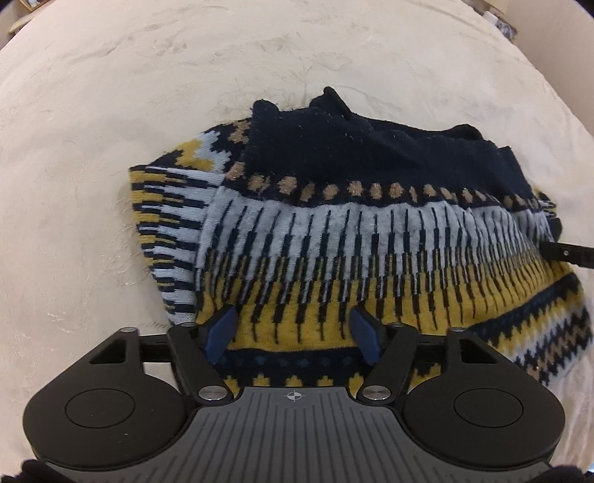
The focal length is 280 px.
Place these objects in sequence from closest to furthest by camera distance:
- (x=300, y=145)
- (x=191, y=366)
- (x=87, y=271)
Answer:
(x=191, y=366), (x=87, y=271), (x=300, y=145)

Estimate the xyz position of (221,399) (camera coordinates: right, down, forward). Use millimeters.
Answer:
(-18, 38, 59)

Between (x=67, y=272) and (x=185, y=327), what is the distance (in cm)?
10.3

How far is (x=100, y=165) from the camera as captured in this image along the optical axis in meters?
0.154

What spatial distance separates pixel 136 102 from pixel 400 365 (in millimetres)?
251

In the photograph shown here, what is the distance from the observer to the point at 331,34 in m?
0.277

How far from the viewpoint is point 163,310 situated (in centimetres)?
13.3

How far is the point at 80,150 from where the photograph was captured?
0.155 meters

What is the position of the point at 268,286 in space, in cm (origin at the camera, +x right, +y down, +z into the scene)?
(-1.4, 2.1, 14.3)

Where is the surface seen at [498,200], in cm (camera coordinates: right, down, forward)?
(18.6, -4.1, 19.9)

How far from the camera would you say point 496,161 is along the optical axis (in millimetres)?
217

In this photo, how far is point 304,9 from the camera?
307mm

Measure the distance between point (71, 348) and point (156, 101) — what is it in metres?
0.193

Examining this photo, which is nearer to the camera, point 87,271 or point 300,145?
point 87,271

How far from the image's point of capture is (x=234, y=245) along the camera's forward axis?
0.479 feet

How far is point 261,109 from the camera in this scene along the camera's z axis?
0.182 metres

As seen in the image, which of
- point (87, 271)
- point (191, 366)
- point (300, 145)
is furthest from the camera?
point (300, 145)

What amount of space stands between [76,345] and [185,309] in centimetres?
7.5

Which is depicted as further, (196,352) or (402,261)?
(402,261)

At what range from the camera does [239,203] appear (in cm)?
15.3

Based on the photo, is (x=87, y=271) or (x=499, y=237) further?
(x=499, y=237)

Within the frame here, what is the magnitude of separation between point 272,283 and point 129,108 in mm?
186

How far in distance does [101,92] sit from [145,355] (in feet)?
0.797
